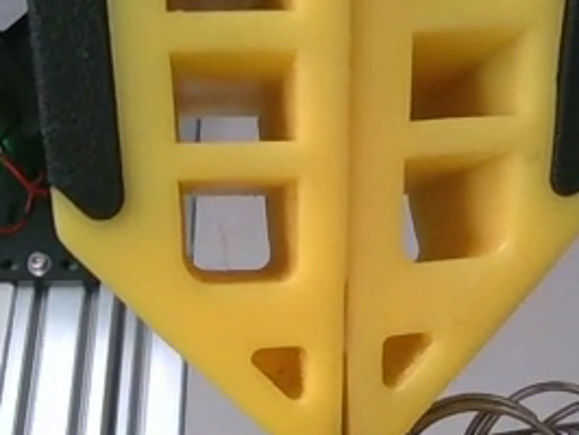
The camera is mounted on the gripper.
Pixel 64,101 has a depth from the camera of 73 mm.
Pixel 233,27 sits 72 mm from the camera.
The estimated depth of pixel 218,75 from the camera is 77 mm.
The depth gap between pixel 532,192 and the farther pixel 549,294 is 431 mm.
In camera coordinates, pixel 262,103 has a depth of 84 mm.
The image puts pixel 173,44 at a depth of 72 mm.
